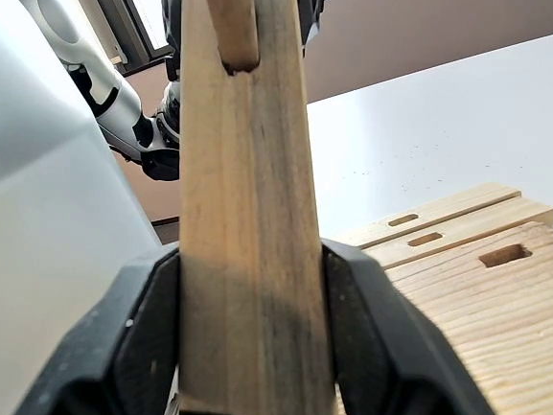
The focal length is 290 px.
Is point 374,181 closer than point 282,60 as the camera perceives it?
No

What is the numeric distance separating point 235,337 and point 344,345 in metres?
0.028

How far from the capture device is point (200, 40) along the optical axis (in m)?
0.108

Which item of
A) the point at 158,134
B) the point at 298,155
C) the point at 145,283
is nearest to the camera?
the point at 145,283

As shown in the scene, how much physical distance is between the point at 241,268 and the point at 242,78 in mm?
64

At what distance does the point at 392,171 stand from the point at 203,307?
1.283 ft

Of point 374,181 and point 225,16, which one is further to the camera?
point 374,181

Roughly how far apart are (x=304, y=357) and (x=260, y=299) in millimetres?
18

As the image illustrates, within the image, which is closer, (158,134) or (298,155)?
(298,155)

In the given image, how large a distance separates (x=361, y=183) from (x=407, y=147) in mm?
106

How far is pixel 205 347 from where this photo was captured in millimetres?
73

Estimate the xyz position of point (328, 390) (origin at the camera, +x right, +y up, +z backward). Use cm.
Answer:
(1.3, -4.5, -7.0)

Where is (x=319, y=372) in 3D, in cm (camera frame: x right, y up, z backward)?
(1.1, -4.1, -7.1)

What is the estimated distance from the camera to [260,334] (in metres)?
0.073

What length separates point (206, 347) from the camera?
73 millimetres

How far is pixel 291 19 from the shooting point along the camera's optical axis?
107mm

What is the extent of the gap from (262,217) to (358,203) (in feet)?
1.020

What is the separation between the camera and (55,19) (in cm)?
26.9

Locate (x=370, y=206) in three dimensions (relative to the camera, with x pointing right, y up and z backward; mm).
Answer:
(115, 1, -365)

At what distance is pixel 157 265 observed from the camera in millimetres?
72

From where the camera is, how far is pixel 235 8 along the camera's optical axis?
9.4cm

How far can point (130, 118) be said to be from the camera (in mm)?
365

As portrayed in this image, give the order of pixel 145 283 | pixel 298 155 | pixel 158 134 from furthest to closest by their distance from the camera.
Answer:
1. pixel 158 134
2. pixel 298 155
3. pixel 145 283
